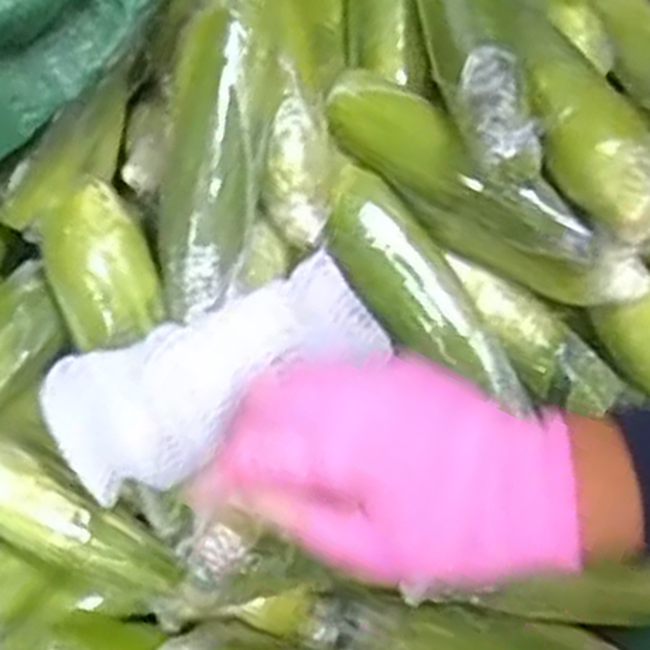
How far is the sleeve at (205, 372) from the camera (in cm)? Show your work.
Opposite edges: (58, 450), (375, 318)
Physical span ≈ 18.8 cm
Span in the image = sqrt((375 - 58)^2 + (450 - 318)^2) = 343 px
Focal length ≈ 1100 px
Depth = focal length * physical span / span in the image = 1100 * 18.8 / 343 = 60.3 cm
